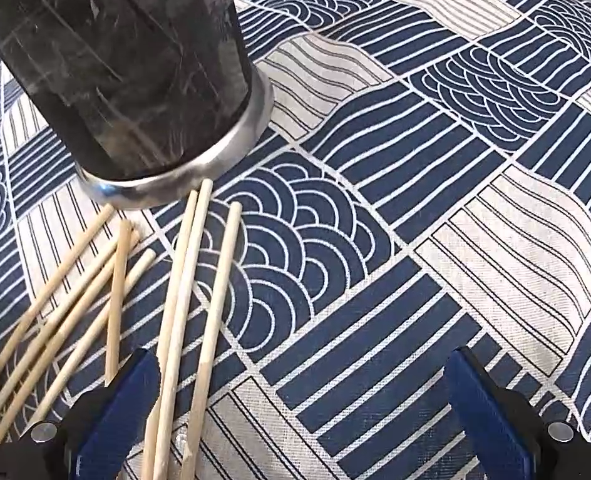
line length the chopsticks at [179, 320] to the point at [382, 251]:
3.3 inches
depth offset the chopsticks at [179, 320] relative to the cup at [111, 20]:
1.6 inches
the point at [333, 432] range from camera:
4.6 inches
direct distance the cup at [111, 20]–the point at [305, 309]:
4.9 inches
the point at [382, 251] z distance from camera:
5.8 inches
